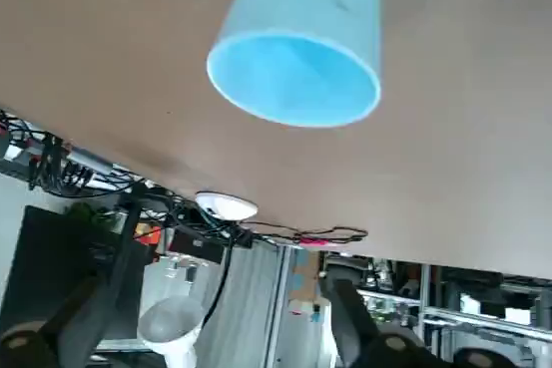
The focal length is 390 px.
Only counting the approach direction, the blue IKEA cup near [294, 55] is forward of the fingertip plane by 56 mm.
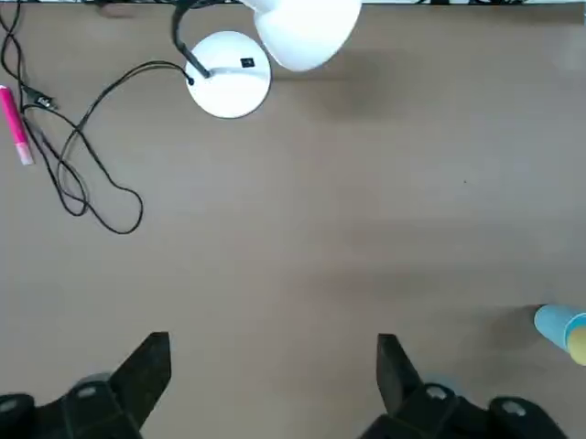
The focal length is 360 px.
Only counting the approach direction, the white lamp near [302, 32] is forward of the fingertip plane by 182 mm.
